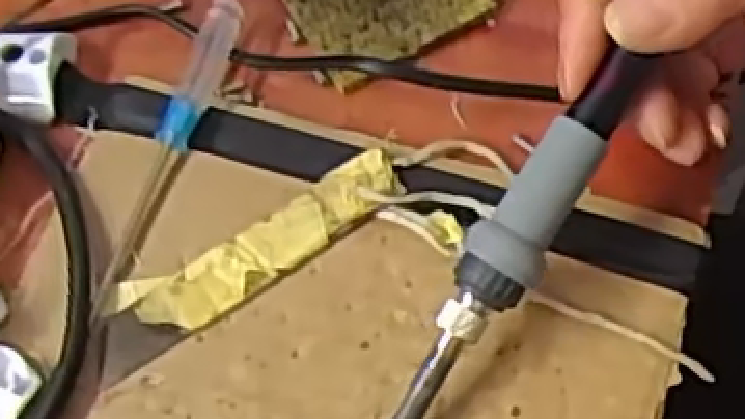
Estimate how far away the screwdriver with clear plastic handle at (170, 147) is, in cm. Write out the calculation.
Edges: (232, 0), (99, 319)
Actual size ≈ 10.8 cm
Apparent size = √((232 - 99)² + (319 - 0)²) = 346 px
Focal length ≈ 1160 px
Distance = focal length × actual size / apparent size = 1160 × 10.8 / 346 = 36.2 cm
